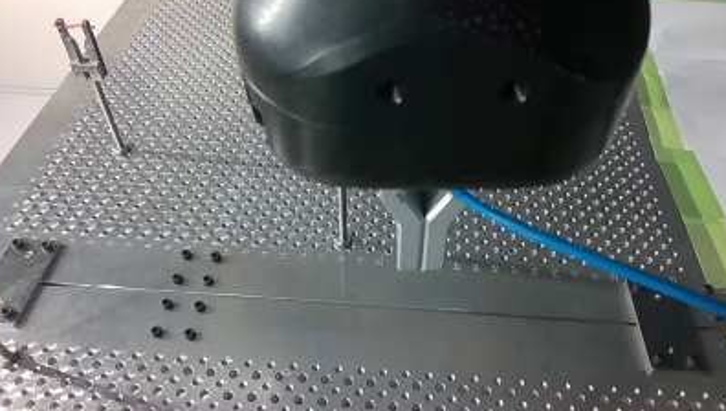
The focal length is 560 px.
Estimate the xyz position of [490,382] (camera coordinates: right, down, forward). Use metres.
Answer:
(0.112, 0.155, 0.482)

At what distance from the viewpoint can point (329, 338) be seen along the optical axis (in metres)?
0.511

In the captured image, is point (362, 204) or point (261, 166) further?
point (261, 166)

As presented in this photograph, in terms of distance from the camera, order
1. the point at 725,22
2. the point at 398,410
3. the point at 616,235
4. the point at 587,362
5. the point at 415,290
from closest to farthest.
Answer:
the point at 398,410 → the point at 587,362 → the point at 415,290 → the point at 616,235 → the point at 725,22

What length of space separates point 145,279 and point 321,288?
0.174 m

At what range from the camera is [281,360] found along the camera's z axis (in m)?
0.495

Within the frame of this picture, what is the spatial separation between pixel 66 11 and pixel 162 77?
1145 mm

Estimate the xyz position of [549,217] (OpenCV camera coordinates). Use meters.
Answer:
(0.208, 0.013, 0.620)

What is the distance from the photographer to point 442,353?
0.501 m

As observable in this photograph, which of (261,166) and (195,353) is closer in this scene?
(195,353)

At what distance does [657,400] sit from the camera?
47.1 cm

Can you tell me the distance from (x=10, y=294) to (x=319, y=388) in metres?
0.313

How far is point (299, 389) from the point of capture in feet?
1.561

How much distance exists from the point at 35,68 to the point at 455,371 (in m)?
1.875

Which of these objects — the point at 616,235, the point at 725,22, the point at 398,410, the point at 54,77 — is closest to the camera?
the point at 398,410

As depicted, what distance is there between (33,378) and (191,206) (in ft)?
0.740

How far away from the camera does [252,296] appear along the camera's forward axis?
54.3 cm

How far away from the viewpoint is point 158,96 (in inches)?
30.22

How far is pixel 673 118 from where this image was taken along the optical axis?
751 mm

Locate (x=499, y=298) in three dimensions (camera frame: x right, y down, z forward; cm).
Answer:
(13.5, 9.1, 54.4)

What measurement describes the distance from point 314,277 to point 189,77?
39.8 centimetres

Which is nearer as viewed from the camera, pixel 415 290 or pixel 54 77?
pixel 415 290

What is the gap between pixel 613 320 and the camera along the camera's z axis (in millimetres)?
527
